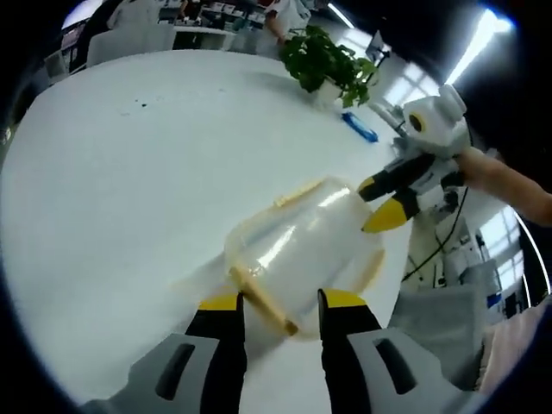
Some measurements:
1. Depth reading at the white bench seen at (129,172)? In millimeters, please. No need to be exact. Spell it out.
One hundred seventy-six millimetres.
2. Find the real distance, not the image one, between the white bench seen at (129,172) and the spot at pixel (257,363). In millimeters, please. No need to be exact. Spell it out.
Two hundred seventy-one millimetres.
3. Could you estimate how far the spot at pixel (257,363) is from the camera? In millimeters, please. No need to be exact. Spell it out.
One hundred thirty-one millimetres.
